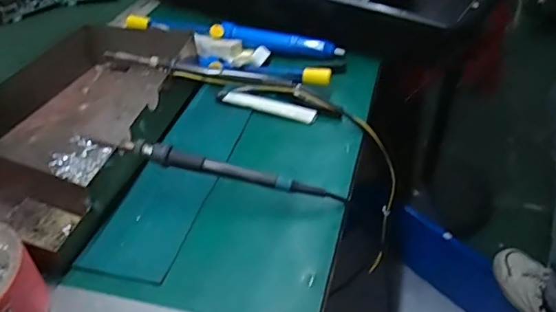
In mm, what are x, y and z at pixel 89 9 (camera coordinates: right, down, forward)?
(-329, -255, 888)

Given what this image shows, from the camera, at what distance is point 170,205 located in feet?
1.612

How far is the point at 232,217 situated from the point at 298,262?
78 millimetres

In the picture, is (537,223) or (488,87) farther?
(488,87)

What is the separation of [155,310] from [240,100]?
294 mm

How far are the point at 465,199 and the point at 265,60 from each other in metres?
0.961

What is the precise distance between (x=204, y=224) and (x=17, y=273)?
0.160 metres

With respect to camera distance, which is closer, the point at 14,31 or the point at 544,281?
the point at 14,31

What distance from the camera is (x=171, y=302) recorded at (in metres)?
0.413

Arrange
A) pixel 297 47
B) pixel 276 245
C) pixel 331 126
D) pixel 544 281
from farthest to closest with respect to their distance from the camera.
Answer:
pixel 544 281 > pixel 297 47 > pixel 331 126 > pixel 276 245

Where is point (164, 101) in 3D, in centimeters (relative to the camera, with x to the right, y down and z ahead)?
(-12.7, -6.1, 56.7)

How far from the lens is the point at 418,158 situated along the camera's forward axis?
4.778ft

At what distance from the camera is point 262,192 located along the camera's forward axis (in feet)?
1.625

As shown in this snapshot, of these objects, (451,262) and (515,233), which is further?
(515,233)

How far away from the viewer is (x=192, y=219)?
475 millimetres

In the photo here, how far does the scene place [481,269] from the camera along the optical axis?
1.112 metres

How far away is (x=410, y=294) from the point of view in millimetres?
1265

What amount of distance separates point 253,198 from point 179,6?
50.6 cm

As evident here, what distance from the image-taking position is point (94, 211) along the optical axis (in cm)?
46.1

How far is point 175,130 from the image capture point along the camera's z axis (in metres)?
0.597

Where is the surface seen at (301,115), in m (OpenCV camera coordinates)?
(0.028, -0.048, 0.601)

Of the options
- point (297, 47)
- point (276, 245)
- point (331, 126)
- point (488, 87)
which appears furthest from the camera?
point (488, 87)

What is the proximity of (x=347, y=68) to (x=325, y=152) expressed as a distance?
6.72 inches
